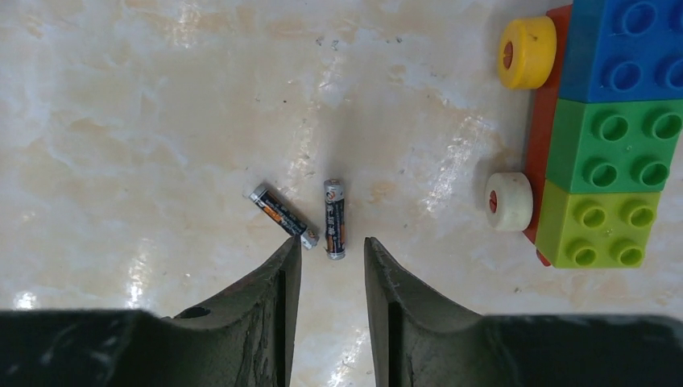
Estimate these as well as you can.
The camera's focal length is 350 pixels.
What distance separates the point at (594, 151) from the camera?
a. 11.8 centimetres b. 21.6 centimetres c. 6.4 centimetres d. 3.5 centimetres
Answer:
a
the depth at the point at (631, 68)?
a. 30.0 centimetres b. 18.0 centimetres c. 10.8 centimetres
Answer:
c
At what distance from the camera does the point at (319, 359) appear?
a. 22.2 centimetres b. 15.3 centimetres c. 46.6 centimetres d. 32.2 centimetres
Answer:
a
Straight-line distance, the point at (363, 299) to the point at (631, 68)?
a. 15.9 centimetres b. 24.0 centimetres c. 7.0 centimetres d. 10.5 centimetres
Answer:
a
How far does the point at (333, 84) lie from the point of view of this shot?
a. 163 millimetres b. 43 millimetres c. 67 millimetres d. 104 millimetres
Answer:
a
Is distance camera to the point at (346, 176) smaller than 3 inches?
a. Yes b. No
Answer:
b
